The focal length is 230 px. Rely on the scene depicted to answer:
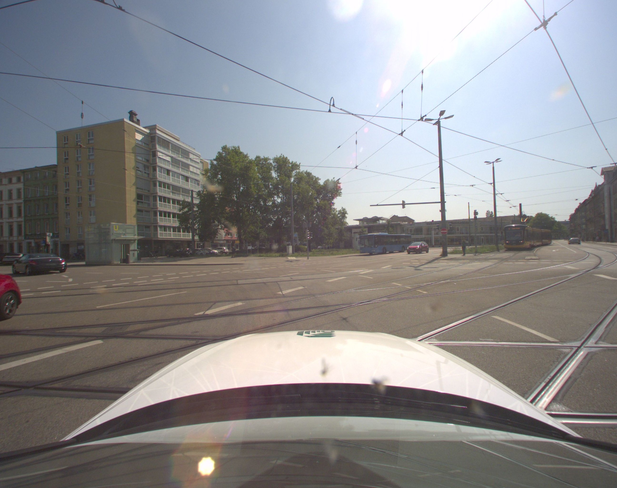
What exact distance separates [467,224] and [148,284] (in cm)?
7956

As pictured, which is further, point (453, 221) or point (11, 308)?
point (453, 221)

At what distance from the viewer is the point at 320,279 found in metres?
10.2

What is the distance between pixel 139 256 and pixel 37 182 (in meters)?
37.3

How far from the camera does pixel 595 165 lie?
43.7ft

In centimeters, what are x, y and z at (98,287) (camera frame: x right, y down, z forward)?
(-921, 188, 994)

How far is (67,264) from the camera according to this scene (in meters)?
15.7

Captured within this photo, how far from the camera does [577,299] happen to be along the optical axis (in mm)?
5664

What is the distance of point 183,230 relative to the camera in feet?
131

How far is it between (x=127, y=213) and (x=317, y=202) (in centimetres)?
3385

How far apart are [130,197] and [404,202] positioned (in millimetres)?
42782

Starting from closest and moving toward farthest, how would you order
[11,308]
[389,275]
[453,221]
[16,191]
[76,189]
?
[11,308] → [389,275] → [76,189] → [16,191] → [453,221]

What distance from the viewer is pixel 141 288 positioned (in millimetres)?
9154

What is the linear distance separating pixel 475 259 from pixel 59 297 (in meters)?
23.0

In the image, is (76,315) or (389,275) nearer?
(76,315)

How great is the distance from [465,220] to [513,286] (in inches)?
2802

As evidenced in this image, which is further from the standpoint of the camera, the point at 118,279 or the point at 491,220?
the point at 491,220

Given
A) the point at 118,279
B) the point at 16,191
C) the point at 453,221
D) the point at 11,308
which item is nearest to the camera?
the point at 11,308

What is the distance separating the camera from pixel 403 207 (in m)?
25.7

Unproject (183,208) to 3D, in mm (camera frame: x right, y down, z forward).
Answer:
(-22802, -5950, 40860)

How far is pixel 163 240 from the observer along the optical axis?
1749 inches

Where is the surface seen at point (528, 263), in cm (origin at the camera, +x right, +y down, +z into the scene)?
(1351, 127, 1446)

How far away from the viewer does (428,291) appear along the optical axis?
7111mm
